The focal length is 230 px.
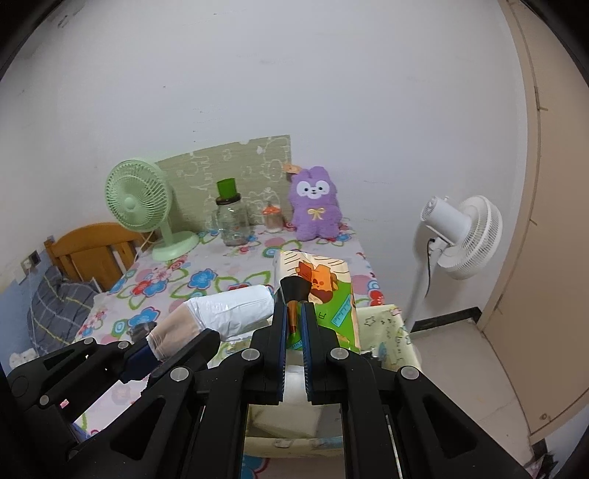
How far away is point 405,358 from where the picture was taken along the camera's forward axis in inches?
7.66

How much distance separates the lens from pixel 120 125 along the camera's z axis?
55.0cm

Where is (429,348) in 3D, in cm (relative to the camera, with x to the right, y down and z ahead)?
(74.6, 51.8, 99.1)

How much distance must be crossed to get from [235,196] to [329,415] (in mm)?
544

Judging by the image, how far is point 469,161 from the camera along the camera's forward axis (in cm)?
61.0

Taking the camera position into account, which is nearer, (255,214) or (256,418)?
(256,418)

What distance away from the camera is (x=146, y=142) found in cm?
59.9

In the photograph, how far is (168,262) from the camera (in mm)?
606

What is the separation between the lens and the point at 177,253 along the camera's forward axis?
0.631m

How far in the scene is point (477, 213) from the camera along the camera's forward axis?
51.2 centimetres

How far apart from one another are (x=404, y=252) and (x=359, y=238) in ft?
0.673

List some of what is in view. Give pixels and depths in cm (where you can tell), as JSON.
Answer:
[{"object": "orange lid", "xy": [271, 210], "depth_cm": 64.0}, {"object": "orange wooden headboard", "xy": [92, 247]}, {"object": "white pedestal fan", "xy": [464, 235], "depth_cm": 54.5}, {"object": "yellow bow", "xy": [316, 212], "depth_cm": 59.5}, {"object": "mint-green desk fan", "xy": [141, 206], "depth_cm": 48.8}, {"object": "green cup", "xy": [227, 188], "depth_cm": 57.1}]

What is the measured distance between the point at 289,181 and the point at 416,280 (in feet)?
2.222

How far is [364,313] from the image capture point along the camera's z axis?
253 millimetres

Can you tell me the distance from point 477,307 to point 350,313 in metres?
1.424

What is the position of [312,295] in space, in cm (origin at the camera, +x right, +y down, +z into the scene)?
(1.2, 2.6, 13.5)

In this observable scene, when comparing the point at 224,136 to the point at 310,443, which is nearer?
the point at 310,443

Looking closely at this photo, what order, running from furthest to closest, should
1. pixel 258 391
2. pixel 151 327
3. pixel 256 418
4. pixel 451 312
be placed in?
pixel 451 312 > pixel 151 327 > pixel 256 418 > pixel 258 391
